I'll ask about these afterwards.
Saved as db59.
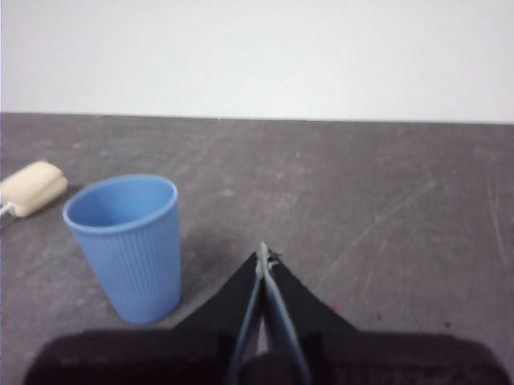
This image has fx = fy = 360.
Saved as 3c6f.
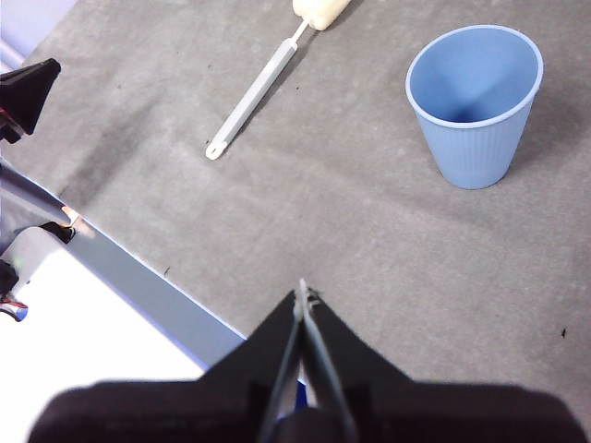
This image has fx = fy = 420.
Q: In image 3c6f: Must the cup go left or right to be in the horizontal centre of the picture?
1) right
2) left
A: 2
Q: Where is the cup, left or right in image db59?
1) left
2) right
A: 1
